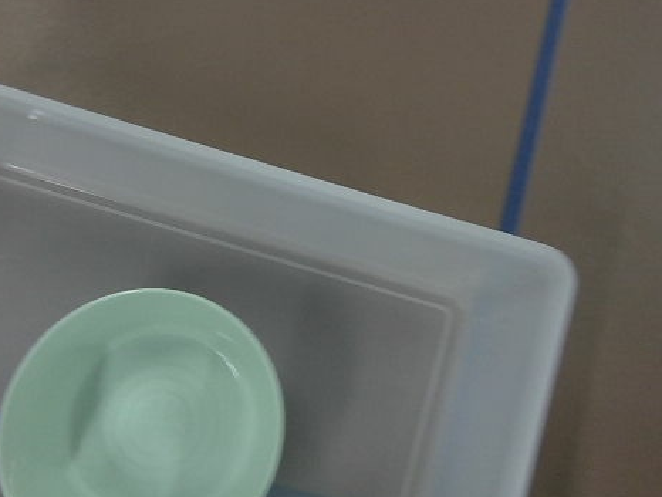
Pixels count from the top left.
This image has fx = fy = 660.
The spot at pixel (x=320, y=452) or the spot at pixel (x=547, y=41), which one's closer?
spot at pixel (x=320, y=452)
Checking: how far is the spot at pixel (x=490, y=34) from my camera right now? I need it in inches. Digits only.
15.1
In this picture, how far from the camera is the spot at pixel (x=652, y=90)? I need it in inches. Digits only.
15.3
